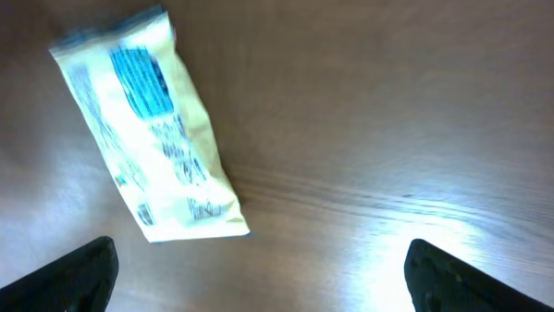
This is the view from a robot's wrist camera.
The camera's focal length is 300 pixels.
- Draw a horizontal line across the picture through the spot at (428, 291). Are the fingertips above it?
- Yes.
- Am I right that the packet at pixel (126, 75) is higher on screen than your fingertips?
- Yes.
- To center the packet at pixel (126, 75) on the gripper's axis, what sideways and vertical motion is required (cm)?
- It's 10.9 cm left and 2.1 cm up in the gripper's frame.
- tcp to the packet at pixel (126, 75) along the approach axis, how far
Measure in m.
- 0.170 m or so.
